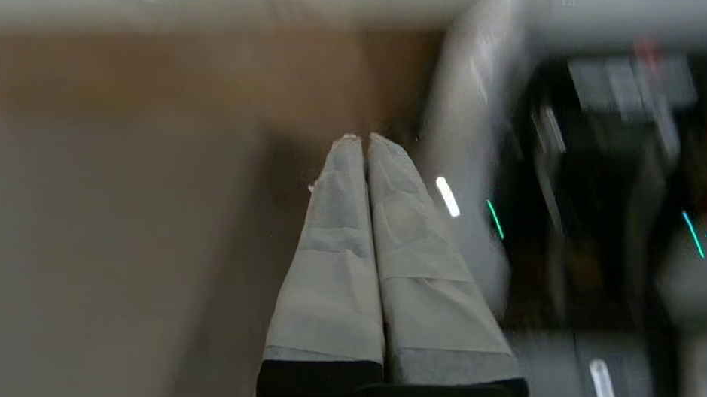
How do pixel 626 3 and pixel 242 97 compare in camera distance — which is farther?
pixel 242 97

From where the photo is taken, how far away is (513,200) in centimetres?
76.0

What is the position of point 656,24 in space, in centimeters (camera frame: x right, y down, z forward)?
(34.2, -19.8, 56.5)

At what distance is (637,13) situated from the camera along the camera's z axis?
1.833 ft

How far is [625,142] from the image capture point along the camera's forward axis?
2.266ft

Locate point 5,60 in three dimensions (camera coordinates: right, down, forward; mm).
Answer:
(-674, -267, 888)

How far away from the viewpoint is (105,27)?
831mm

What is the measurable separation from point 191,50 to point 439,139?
1.608 ft

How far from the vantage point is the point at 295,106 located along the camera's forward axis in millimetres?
929

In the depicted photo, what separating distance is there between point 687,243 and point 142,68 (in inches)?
37.20

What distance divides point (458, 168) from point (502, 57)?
0.169 meters

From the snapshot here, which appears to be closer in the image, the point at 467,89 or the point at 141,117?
the point at 467,89

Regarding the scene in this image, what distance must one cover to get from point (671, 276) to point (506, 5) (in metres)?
0.491

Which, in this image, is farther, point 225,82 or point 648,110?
point 225,82

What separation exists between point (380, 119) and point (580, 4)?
43.4 cm

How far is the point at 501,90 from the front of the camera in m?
0.622

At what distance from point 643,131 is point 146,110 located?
2.799ft

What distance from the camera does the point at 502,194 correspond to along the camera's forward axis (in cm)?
75.0

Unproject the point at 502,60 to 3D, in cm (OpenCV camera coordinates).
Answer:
(17.9, -16.7, 59.6)

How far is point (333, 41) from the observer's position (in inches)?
33.32

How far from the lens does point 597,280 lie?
77.6 centimetres
